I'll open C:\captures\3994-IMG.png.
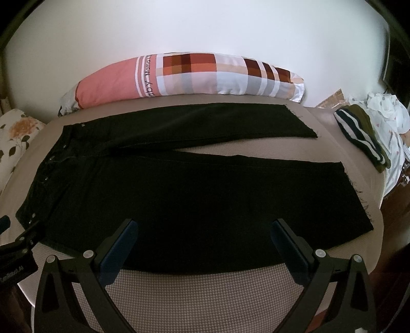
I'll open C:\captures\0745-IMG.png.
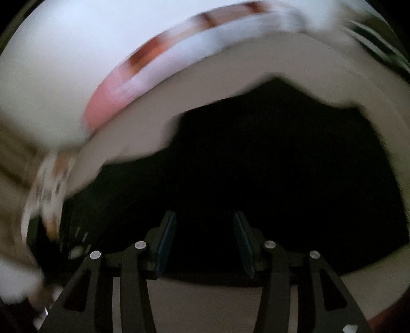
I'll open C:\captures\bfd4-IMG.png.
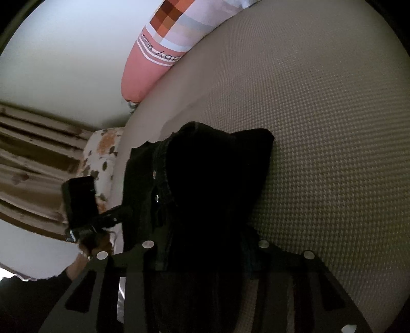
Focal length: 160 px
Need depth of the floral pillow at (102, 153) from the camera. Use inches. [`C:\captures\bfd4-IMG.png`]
Looks like 30.2 inches.
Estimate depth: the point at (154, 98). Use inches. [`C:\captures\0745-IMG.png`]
Its depth is about 18.1 inches.
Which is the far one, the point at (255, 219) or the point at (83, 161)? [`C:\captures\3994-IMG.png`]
That's the point at (83, 161).
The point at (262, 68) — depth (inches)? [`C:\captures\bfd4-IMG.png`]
Estimated at 5.3 inches.
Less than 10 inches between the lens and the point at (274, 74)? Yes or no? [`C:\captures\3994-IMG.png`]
No.
